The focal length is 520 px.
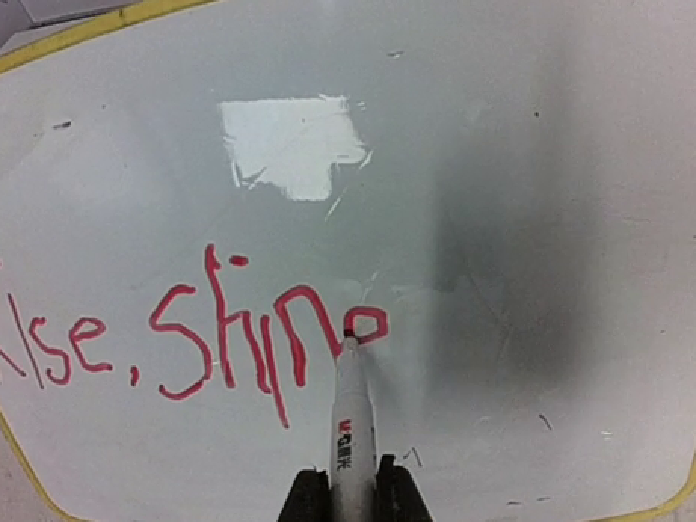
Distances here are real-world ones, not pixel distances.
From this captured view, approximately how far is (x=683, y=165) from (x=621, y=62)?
3.4cm

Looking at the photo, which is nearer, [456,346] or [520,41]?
[520,41]

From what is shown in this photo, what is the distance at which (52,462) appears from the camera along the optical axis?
7.88 inches

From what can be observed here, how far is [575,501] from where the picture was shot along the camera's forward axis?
0.558ft

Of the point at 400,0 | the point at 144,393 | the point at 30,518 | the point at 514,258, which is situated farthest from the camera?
the point at 30,518

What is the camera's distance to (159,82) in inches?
5.17

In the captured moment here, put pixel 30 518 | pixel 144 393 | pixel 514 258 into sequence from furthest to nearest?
pixel 30 518, pixel 144 393, pixel 514 258

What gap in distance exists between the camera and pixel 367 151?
132mm

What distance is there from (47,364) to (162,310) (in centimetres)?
6.5

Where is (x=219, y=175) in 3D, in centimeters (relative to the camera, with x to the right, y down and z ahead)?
(-3.6, -2.3, 14.0)

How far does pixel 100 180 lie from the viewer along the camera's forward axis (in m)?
0.145

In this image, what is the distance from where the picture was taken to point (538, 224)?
134 mm

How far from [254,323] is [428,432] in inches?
2.63

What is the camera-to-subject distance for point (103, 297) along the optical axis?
0.161 metres

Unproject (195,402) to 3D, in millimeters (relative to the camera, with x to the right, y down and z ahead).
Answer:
(-53, 49, 172)

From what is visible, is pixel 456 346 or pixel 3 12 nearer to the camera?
pixel 456 346

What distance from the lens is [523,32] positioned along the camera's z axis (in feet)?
0.380

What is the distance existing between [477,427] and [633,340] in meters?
0.057

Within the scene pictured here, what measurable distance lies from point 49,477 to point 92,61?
0.623 ft

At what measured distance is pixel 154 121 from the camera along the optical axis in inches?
5.35

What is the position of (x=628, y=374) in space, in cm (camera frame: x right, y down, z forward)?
(9.0, 3.7, 14.8)

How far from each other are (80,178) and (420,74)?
105 millimetres

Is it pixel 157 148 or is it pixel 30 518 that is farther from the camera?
pixel 30 518
